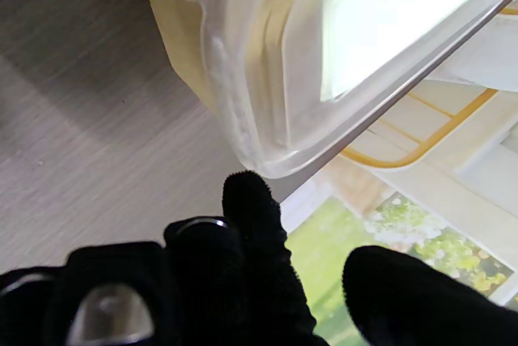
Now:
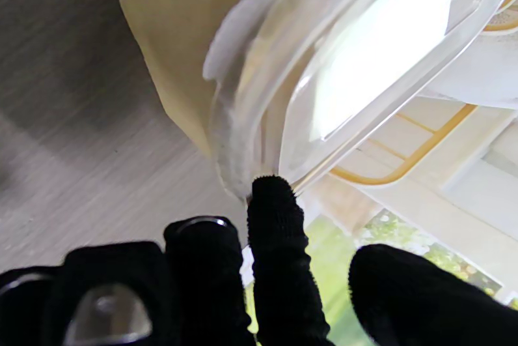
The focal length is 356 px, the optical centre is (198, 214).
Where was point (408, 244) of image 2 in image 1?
[420, 227]
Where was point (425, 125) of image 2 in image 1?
[443, 109]
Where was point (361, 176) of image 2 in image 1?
[374, 159]
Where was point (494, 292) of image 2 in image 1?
[506, 277]
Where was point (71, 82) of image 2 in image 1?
[80, 21]
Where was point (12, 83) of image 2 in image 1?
[23, 15]
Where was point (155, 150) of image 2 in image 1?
[162, 106]
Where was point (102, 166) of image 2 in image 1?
[110, 116]
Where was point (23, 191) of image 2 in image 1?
[32, 132]
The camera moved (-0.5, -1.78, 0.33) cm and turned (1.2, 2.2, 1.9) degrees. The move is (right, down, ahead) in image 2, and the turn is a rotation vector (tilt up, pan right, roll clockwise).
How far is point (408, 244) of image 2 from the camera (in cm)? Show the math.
In image 1: (420, 227)
Lens distortion: small
Corrected for the turn = (420, 227) rotated by (-1.2, -2.2, -1.9) degrees = (402, 227)
Parallax in y = 227 - 244 = -17 px
Pixels from centre = 227 - 214 = 13 px
Depth = (focal length * move down - pixels from centre * move ahead) / parallax = (356 * (-1.78) - 13 * 0.33) / (-17) = (-633.68 - 4.29) / (-17) = -637.97 / (-17) = 37.5 cm
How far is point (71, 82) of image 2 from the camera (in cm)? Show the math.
In image 1: (80, 21)
Lens distortion: small
Corrected for the turn = (80, 21) rotated by (-1.2, -2.2, -1.9) degrees = (60, 32)
Parallax in y = 32 - 82 = -50 px
Pixels from centre = 32 - 214 = -182 px
Depth = (focal length * move down - pixels from centre * move ahead) / parallax = (356 * (-1.78) - (-182) * 0.33) / (-50) = (-633.68 - (-60.06)) / (-50) = -573.62 / (-50) = 11.5 cm
